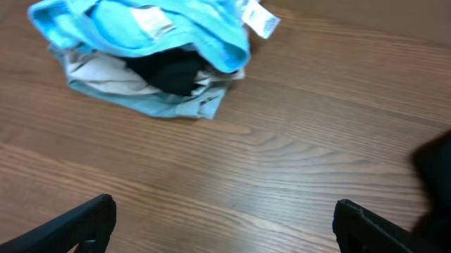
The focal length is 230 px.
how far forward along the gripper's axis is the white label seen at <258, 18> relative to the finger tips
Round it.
30 cm
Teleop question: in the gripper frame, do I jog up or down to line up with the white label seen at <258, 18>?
up
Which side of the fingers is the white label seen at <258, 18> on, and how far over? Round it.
right: 5 cm
